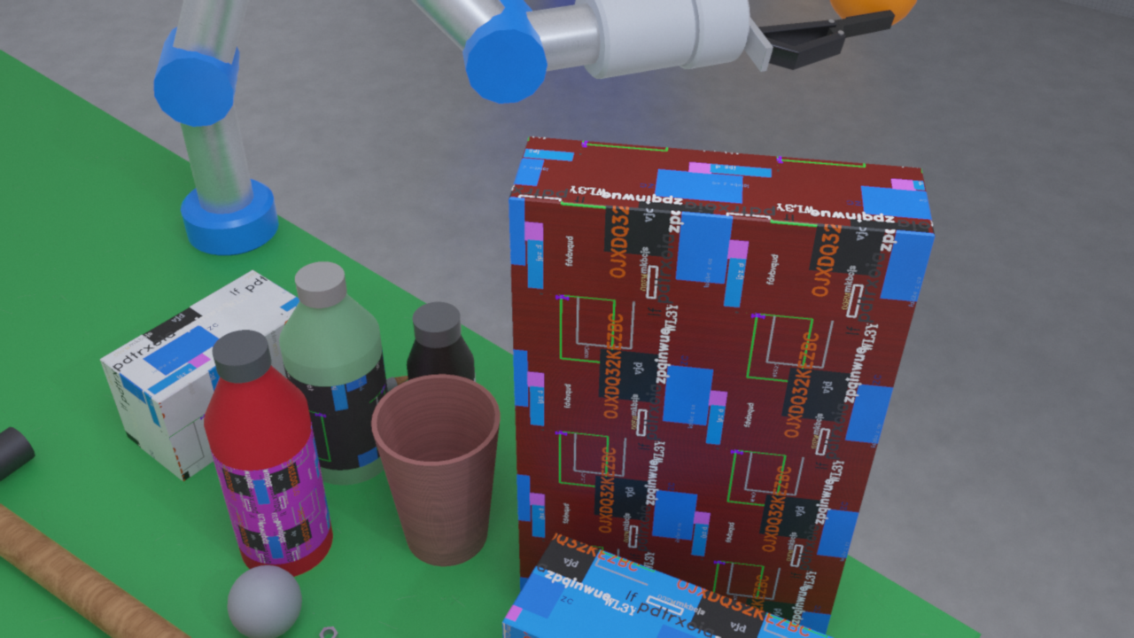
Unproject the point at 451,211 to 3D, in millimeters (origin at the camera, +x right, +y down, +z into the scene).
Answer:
(-237, -220, 2263)

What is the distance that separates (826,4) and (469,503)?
2681 millimetres

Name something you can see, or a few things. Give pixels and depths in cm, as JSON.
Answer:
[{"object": "bottle", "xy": [266, 458], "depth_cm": 62.7}, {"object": "cup", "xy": [442, 489], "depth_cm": 64.4}]

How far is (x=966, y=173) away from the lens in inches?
94.12

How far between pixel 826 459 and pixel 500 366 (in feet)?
1.11

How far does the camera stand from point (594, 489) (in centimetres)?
60.4

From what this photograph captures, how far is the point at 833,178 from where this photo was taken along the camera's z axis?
0.50 metres

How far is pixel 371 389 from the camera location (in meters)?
0.72

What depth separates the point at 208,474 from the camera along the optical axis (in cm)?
76.1

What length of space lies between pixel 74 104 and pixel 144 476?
21.97 inches

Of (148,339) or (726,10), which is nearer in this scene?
(148,339)

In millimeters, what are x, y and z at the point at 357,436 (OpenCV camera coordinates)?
(-138, 77, 729)

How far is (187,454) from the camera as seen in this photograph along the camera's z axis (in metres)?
0.75

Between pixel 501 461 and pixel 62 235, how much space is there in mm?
478

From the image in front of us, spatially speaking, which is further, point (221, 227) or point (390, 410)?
point (221, 227)

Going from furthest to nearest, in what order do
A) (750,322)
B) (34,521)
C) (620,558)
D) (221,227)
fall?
(221,227), (34,521), (620,558), (750,322)

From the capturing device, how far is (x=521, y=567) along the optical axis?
65.7 centimetres

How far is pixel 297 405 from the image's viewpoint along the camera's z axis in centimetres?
63.6
